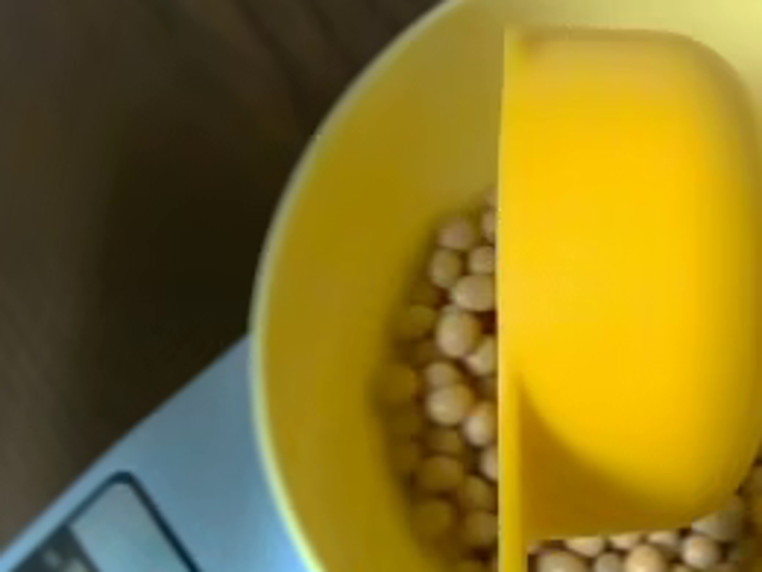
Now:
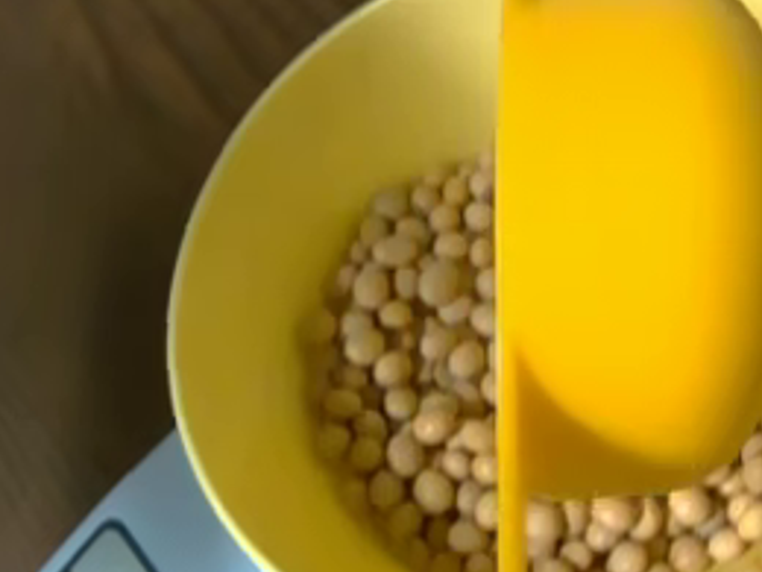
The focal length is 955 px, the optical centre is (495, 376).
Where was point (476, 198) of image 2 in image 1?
hidden
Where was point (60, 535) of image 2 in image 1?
[58, 483]
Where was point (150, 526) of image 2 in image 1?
[168, 484]
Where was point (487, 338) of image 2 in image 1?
hidden
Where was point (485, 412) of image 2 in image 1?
hidden
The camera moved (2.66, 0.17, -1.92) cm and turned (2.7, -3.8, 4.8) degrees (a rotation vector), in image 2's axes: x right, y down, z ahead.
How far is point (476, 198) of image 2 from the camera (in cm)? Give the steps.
Same point in image 1: hidden, so can't triangulate
Estimated depth ≈ 18.7 cm
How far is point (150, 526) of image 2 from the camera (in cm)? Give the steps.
Same point in image 1: (168, 484)
Lens distortion: small
With the camera's turn undone = (168, 484) rotated by (-2.7, 3.8, -4.8) degrees = (247, 551)
Disparity in x = 247 − 150 = 97 px
Pixels from centre = 247 − 495 = -248 px
Depth = (focal length × move right − pixels from centre × move ahead) ÷ disparity = (955 × 2.66 − (-248) × (-1.92)) ÷ 97 = (2540.3 − 476.16) ÷ 97 = 2064.14 ÷ 97 = 21.3 cm
